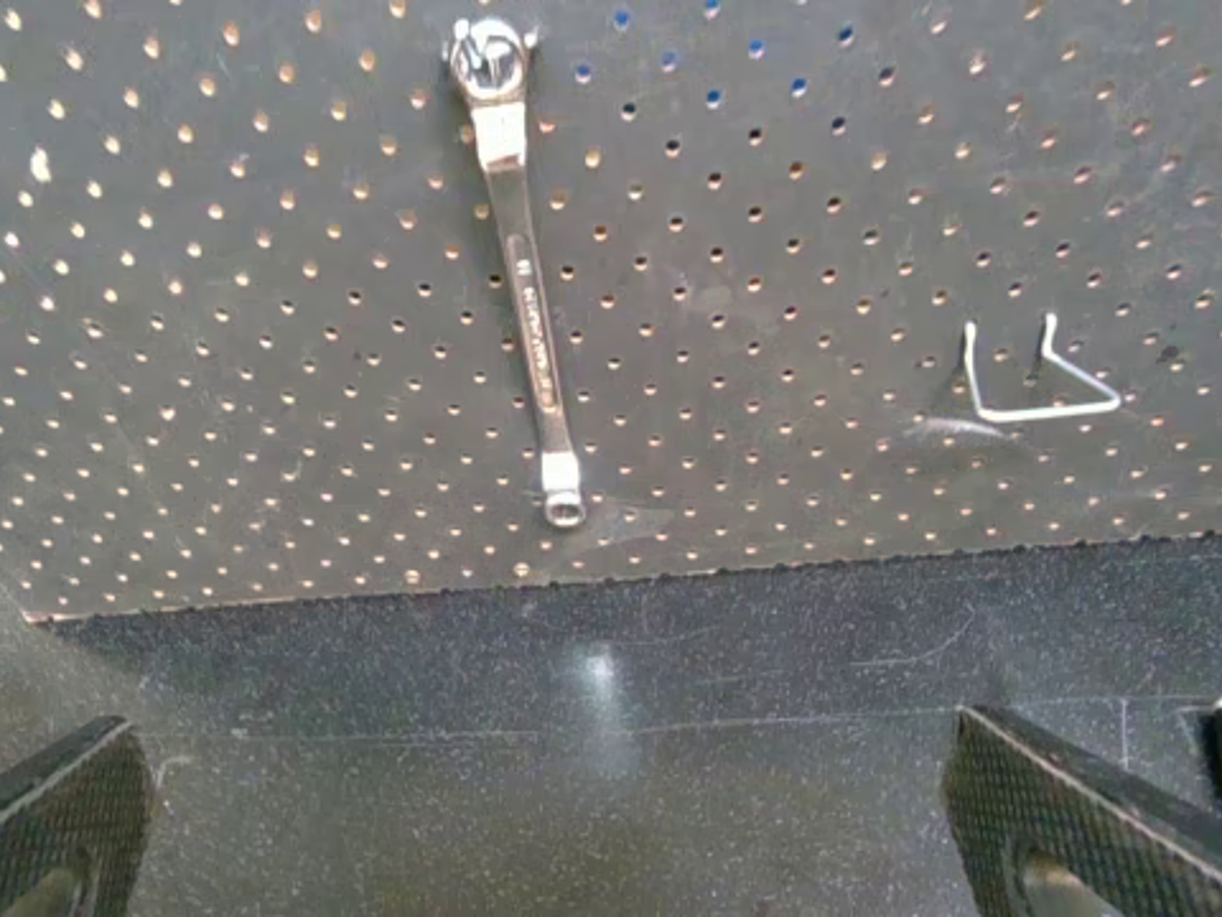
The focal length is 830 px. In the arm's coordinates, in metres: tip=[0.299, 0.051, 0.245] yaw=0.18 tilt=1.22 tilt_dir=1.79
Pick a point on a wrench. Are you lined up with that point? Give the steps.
Wrench: at (523, 255)
Going straight down, the gripper lands: below the picture
Gap right in the picture ~ -0.022 m
Gap up in the picture ~ 0.205 m
Picture right, in the arm's axes = (cos(yaw), sin(yaw)) = (cos(0.18), sin(0.18)) = (0.984, 0.179)
Picture up, in the arm's axes = (-sin(yaw), cos(yaw)) = (-0.179, 0.984)
Move = gap right * picture right + gap up * picture up = -0.022 * (0.984, 0.179) + 0.205 * (-0.179, 0.984) = (-0.058, 0.198) m
New position = tip + move = (0.299, 0.051) + (-0.058, 0.198) = (0.241, 0.249) m
Distance to move = sqrt((-0.058)**2 + 0.198**2) = 0.206 m
Lined up (within 0.02 m)? 0.206 >= 0.02, so no
